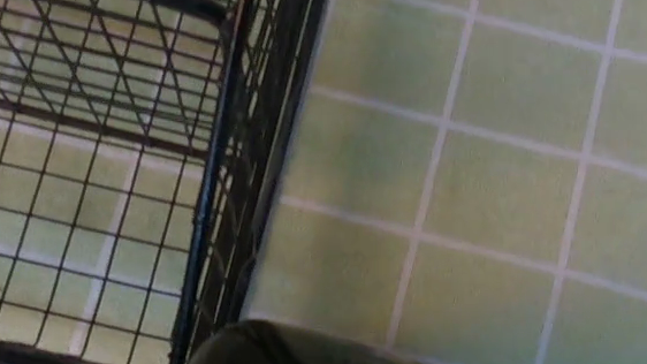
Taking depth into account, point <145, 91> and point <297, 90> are 5.3cm apart.
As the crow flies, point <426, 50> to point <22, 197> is 14.9cm.
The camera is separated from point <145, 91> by 36.4cm.
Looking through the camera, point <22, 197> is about 35.2cm away.
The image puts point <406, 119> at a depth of 36.4cm.
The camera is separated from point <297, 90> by 36.1cm.
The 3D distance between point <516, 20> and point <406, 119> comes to 5.4cm.
